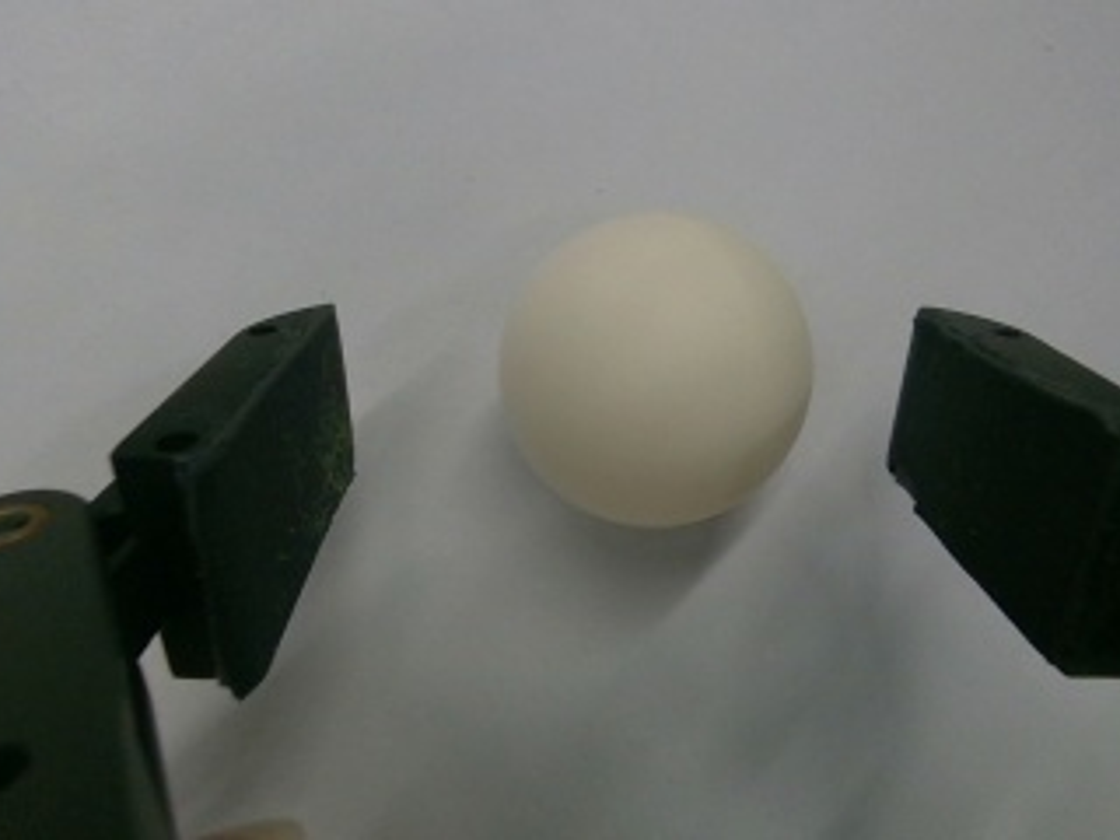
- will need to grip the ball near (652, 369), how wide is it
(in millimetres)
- 37 mm.
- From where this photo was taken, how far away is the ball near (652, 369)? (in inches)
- 3.2 in.
